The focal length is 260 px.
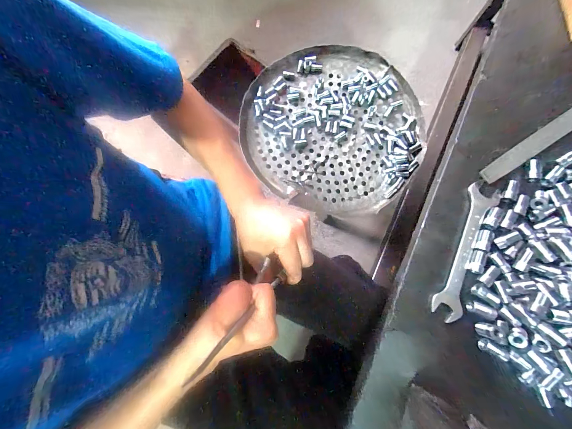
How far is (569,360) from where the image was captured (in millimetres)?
274

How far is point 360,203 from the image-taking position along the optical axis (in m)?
0.557

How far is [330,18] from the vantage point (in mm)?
1422

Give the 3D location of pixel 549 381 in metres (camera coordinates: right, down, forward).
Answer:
(0.277, 0.176, 0.279)

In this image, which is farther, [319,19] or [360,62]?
[319,19]

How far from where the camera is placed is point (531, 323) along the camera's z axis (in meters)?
0.289

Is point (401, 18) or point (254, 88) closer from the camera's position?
point (254, 88)

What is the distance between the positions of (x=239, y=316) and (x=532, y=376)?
32.7 centimetres

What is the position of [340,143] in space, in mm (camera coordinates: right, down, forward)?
(122, -158, 592)

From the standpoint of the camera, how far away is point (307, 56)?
0.610 m

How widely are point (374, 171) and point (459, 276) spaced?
313 mm

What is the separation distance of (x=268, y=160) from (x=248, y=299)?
35.9cm

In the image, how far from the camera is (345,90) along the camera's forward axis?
608 mm

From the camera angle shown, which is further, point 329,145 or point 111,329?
point 329,145

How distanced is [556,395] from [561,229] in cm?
18.1

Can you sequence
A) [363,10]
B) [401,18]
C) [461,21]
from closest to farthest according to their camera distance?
1. [461,21]
2. [401,18]
3. [363,10]

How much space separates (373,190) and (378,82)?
24.9 cm

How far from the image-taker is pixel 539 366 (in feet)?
0.927

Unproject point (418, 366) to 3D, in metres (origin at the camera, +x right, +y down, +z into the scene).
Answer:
(0.152, 0.175, 0.305)

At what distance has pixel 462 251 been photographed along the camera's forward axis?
32.6 cm

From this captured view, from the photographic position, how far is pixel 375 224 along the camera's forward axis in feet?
2.956

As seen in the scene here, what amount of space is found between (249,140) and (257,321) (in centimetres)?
41.7

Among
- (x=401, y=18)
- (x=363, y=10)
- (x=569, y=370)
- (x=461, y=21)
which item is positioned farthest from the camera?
(x=363, y=10)
